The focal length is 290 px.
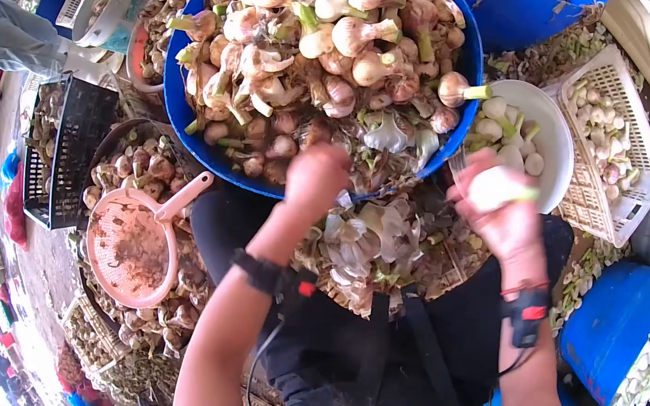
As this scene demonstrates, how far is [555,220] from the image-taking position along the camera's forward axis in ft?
1.334

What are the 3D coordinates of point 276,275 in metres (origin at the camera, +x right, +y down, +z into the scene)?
(-0.058, 0.083, 0.322)

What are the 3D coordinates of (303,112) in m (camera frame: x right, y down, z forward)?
(-0.043, -0.167, 0.510)

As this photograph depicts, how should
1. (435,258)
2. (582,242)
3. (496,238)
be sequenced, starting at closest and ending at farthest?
(496,238), (435,258), (582,242)

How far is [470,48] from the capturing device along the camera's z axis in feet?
1.337

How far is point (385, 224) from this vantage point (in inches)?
20.06

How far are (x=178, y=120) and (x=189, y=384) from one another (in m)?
0.457

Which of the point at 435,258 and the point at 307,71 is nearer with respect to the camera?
the point at 307,71

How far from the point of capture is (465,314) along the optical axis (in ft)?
1.355

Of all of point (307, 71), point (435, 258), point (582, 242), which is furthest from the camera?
point (582, 242)

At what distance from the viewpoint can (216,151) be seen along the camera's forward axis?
531 millimetres

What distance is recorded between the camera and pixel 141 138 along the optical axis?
0.578 metres

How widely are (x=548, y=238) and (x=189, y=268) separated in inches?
27.51

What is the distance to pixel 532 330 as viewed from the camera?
0.229m

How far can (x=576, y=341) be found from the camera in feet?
2.276

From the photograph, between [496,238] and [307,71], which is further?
[307,71]

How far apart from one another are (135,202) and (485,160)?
626 millimetres

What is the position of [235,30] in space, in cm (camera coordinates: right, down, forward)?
(-15.3, -27.5, 38.6)

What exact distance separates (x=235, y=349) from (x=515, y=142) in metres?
0.691

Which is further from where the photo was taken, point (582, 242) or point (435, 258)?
point (582, 242)

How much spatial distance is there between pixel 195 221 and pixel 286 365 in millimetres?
270

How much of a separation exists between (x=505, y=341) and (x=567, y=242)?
0.254 m

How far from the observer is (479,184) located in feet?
0.920
